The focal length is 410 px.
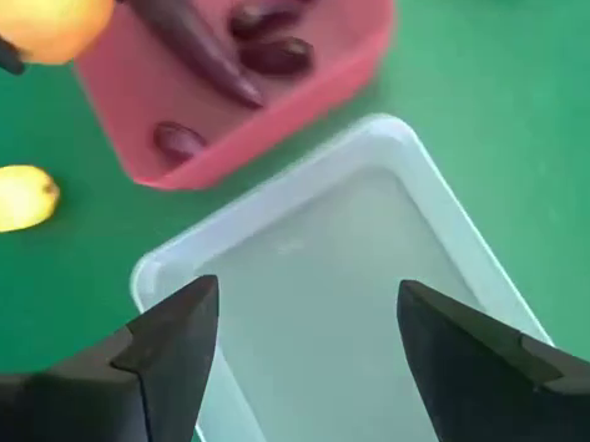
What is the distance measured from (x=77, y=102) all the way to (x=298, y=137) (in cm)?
19.6

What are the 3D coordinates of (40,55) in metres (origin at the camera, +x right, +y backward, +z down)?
(-0.092, -0.141, -0.060)

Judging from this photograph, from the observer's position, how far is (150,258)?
0.236 meters

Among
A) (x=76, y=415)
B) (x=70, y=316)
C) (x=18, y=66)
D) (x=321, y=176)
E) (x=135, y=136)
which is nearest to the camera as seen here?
(x=76, y=415)

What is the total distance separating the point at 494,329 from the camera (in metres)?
0.078

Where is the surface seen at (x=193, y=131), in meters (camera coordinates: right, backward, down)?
(-0.075, -0.296, -0.066)

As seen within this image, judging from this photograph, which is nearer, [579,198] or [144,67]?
[579,198]

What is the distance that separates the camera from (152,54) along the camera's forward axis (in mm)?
326

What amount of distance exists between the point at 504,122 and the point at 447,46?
0.220 feet

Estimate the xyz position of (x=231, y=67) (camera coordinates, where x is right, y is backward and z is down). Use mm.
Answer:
(-46, -288, -110)

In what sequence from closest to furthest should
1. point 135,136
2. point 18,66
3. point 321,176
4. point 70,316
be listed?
point 18,66
point 321,176
point 135,136
point 70,316

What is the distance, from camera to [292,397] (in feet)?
0.908

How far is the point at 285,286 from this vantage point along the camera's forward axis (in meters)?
0.285

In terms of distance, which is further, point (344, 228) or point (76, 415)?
point (344, 228)

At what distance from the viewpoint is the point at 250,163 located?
30.3 centimetres

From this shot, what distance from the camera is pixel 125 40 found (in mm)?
332

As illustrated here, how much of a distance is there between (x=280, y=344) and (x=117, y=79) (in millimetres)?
239

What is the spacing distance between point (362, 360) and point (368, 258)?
0.225 feet

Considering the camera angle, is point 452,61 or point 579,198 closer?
point 579,198

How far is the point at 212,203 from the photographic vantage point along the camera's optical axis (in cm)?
30.4

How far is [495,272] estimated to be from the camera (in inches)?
8.24

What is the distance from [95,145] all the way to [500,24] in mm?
319
